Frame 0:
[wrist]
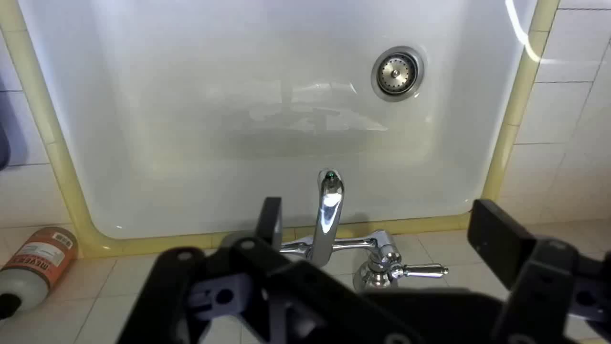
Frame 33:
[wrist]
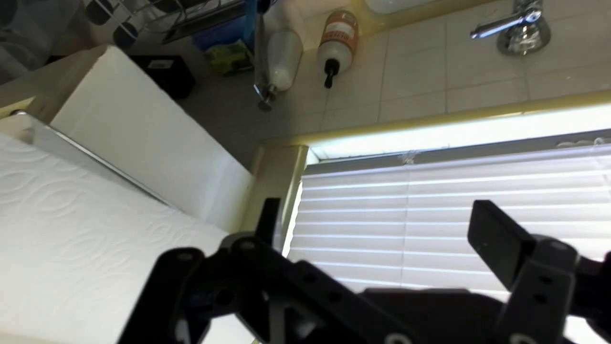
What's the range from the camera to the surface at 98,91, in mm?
Somewhere near 399 millimetres.

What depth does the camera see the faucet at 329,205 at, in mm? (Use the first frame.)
It's 394 millimetres away.

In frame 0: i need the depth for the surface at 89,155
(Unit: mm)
The surface at 89,155 sits about 526 millimetres away.

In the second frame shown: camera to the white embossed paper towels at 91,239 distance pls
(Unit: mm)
Maybe 235 millimetres.

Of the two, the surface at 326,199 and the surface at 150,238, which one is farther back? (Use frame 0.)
The surface at 150,238 is farther.

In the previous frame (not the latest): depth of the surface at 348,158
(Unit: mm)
Around 623 millimetres.

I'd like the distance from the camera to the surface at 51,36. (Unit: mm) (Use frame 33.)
Looks like 711 millimetres.

